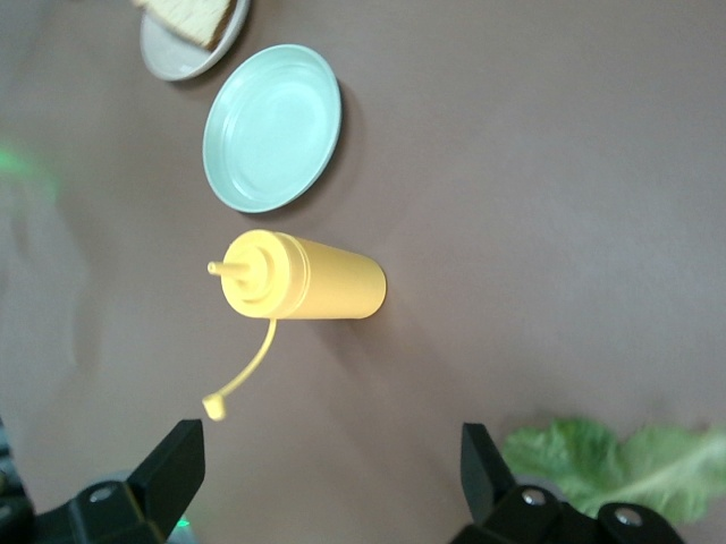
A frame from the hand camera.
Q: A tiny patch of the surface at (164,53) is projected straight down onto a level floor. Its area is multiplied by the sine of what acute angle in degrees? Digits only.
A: 65
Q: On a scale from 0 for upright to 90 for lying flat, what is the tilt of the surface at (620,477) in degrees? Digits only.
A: 64
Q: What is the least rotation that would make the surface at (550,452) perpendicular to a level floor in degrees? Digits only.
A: 79
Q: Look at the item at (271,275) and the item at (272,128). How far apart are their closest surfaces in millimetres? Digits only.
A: 110
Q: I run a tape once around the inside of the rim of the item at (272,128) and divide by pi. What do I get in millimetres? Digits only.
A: 187
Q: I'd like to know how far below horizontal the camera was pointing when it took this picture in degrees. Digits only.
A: 61
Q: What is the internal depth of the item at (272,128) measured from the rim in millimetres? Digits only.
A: 17
